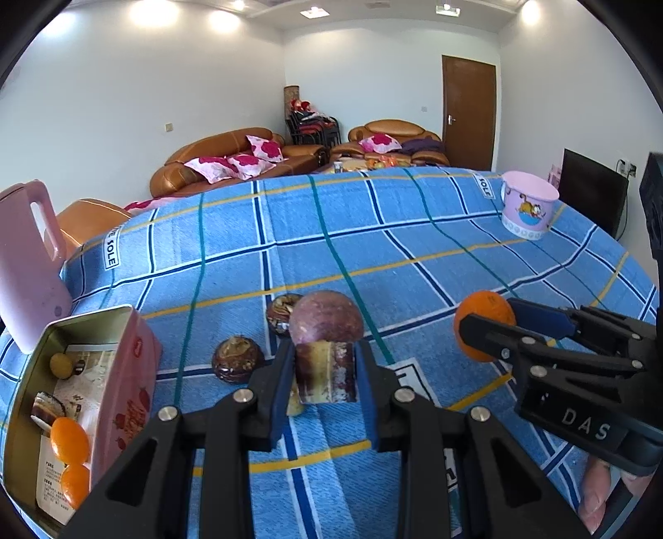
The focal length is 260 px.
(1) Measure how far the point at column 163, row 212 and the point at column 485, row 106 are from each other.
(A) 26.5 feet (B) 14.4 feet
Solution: (B)
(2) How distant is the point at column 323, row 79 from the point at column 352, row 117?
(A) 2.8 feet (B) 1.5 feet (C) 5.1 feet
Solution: (A)
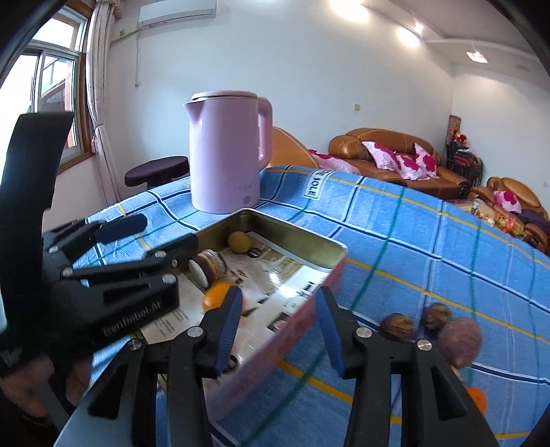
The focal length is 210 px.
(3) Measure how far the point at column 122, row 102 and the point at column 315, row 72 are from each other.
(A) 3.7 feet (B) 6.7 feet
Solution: (B)
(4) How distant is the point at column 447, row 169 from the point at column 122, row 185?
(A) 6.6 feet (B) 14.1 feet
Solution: (B)
